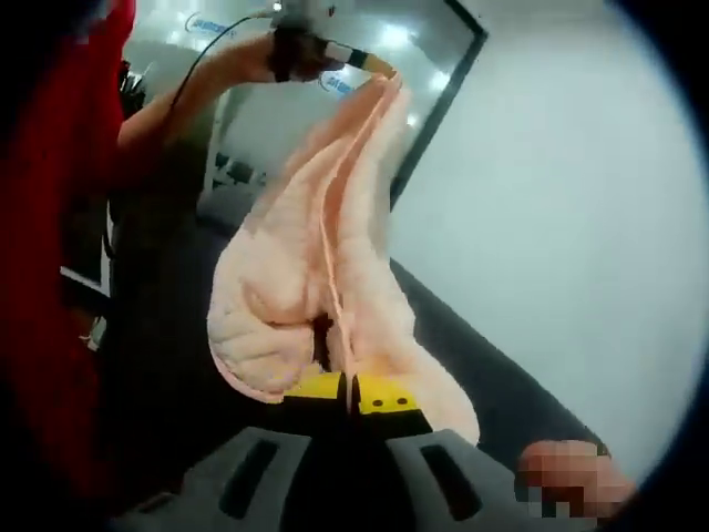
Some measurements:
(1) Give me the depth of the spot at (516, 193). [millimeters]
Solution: 572
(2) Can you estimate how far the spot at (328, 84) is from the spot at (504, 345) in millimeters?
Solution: 1089
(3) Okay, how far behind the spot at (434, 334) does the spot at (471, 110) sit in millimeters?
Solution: 417
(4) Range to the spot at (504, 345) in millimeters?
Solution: 499
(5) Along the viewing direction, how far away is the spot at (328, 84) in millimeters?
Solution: 728
